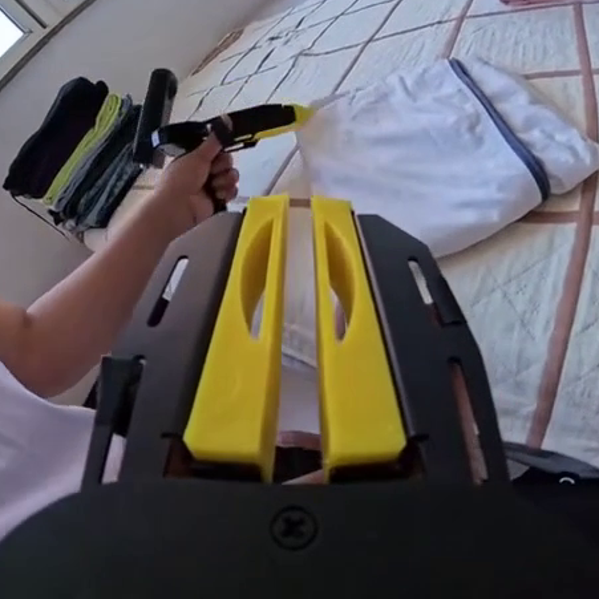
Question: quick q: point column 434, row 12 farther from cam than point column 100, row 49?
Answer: No

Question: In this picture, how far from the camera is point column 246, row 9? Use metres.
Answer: 1.377 m

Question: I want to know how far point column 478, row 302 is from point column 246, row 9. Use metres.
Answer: 1.777 m

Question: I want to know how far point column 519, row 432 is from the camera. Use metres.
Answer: 0.242 m

